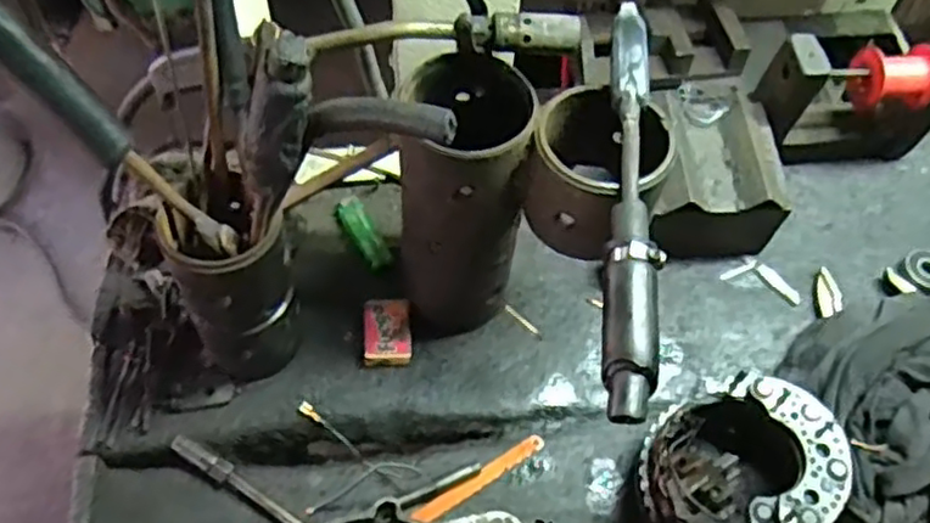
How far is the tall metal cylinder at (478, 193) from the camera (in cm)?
60.4
